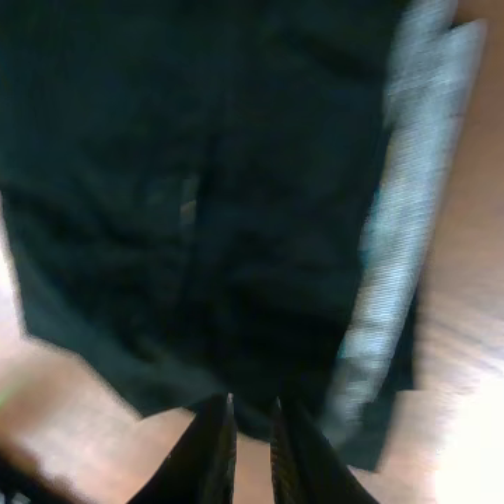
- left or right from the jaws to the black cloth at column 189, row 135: left
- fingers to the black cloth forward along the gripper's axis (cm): 19
